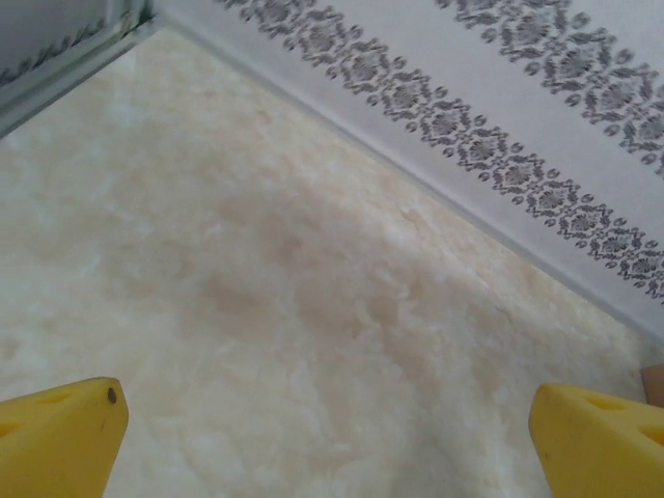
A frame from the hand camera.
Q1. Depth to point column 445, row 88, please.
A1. 47 centimeters

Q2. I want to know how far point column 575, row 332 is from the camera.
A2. 53 centimeters

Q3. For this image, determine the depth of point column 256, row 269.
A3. 36 centimeters

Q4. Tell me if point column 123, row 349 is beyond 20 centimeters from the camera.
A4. Yes

